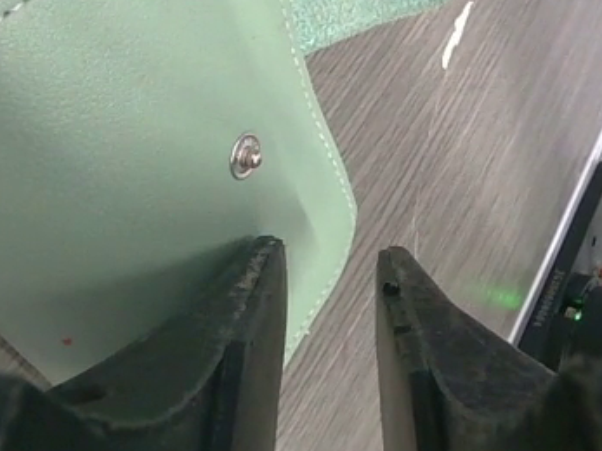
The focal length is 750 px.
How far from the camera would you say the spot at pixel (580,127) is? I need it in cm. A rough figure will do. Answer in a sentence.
Seen from the camera, the spot at pixel (580,127) lies at a depth of 37 cm.
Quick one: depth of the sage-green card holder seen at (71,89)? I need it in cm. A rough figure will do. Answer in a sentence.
From the lens, the sage-green card holder seen at (71,89) is about 10 cm away.
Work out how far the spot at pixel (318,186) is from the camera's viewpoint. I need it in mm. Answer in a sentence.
The camera is separated from the spot at pixel (318,186) by 154 mm.
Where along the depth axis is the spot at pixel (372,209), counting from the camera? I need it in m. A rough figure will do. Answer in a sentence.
From the lens, the spot at pixel (372,209) is about 0.23 m away.
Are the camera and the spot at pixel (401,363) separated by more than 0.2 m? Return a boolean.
False
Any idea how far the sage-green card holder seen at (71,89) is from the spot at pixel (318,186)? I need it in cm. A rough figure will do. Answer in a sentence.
The real-world distance between the sage-green card holder seen at (71,89) and the spot at pixel (318,186) is approximately 6 cm.
